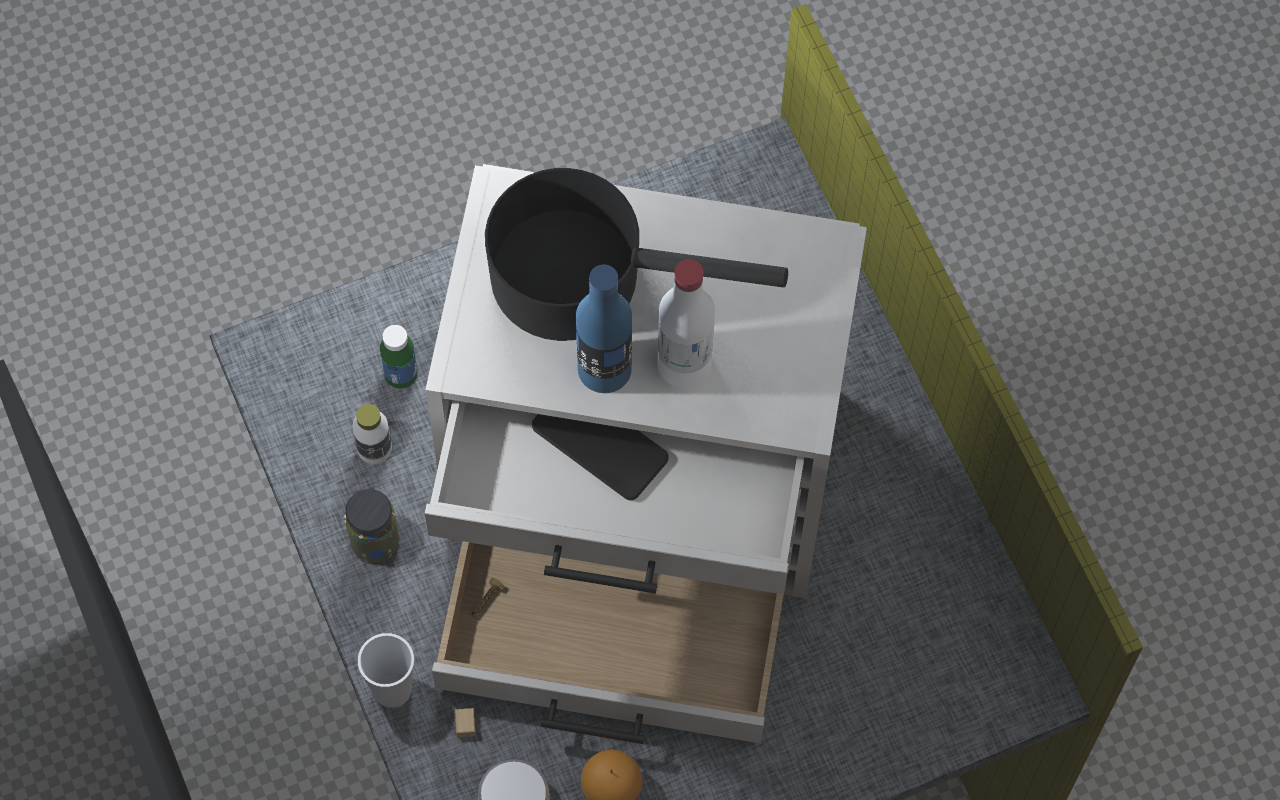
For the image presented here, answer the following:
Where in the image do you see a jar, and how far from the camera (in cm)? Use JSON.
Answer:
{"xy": [371, 526], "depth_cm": 360.1}

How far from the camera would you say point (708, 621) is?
3646 mm

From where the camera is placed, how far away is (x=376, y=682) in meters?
3.626

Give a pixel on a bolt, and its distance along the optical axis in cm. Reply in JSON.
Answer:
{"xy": [488, 595], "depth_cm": 364.3}

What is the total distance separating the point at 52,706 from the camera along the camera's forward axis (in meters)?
4.457

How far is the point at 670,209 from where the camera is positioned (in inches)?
132.90

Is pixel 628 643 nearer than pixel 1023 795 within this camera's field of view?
Yes

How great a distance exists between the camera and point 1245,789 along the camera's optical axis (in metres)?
4.418

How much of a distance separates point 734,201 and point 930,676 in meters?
0.693

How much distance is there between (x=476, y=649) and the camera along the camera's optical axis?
11.908ft

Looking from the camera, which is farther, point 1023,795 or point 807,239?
point 1023,795

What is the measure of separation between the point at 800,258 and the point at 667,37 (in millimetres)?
1640

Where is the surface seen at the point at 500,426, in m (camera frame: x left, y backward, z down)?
(0.158, -3.361, 0.030)

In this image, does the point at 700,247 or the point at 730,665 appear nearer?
the point at 700,247

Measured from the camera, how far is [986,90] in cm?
489.0

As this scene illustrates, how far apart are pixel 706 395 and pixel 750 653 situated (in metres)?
0.471

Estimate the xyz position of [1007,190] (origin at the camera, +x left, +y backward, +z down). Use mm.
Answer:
(-595, -4816, -339)

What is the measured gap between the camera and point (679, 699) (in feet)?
11.642

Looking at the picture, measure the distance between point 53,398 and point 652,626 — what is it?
140.8 cm
